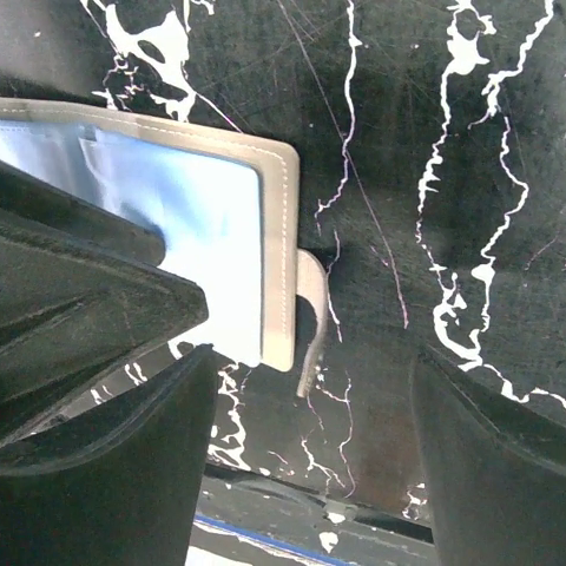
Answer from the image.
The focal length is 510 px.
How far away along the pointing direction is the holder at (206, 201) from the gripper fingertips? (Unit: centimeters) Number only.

6.0

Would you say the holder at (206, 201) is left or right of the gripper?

left

